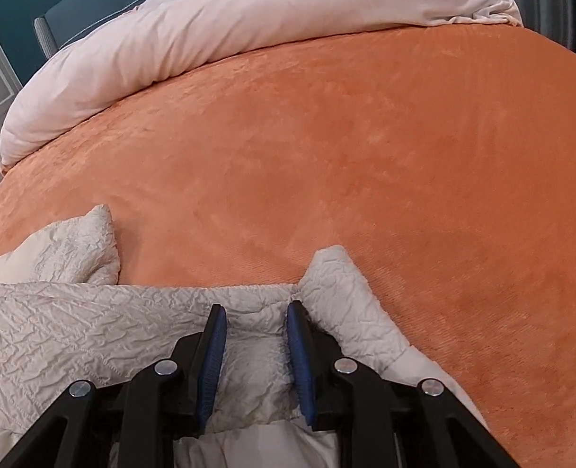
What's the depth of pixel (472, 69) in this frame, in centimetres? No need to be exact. Approx. 27 cm.
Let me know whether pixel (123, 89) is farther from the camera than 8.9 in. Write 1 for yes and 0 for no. 1
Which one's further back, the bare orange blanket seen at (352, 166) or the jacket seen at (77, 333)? The bare orange blanket.
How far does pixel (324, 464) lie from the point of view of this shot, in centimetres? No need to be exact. Approx. 7 cm.
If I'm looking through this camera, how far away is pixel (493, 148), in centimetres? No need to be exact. Approx. 16 cm.
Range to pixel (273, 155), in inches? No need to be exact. Approx. 8 in.
